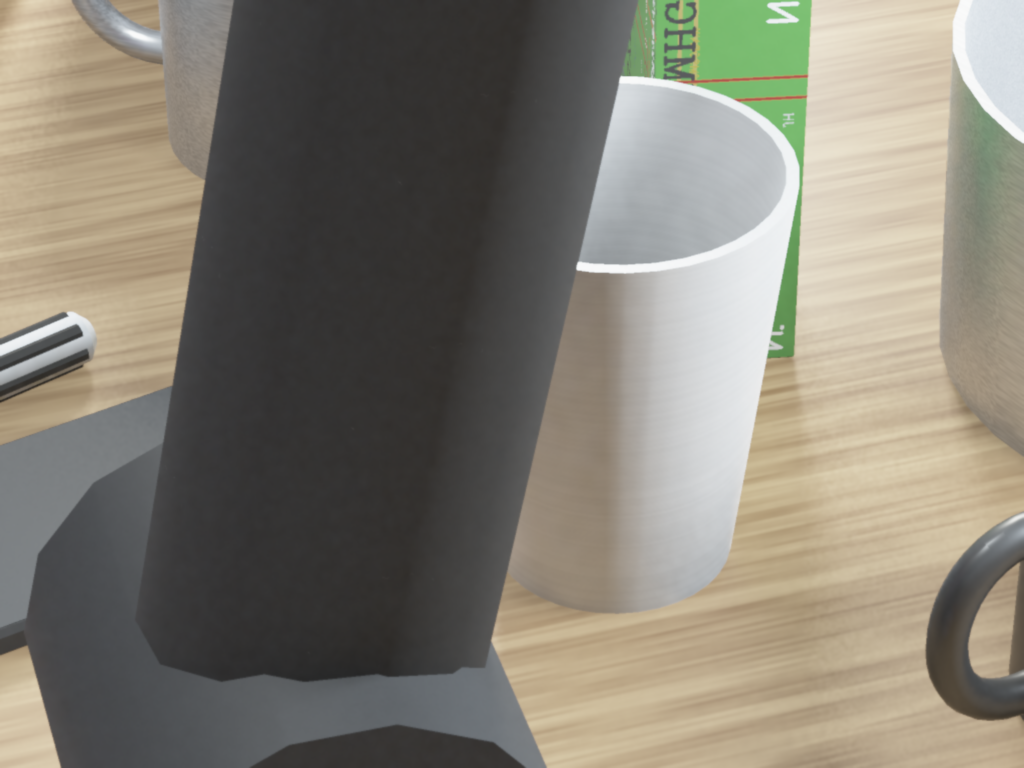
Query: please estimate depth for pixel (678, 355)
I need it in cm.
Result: 81.4
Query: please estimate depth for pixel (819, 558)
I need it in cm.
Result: 88.7
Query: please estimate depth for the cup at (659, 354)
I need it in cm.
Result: 81.2
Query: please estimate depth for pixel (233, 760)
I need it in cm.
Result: 63.4
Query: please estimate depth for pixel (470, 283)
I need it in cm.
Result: 60.1
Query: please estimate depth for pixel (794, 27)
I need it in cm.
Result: 89.6
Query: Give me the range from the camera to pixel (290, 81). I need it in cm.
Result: 58.7
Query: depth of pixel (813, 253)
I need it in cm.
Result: 100.0
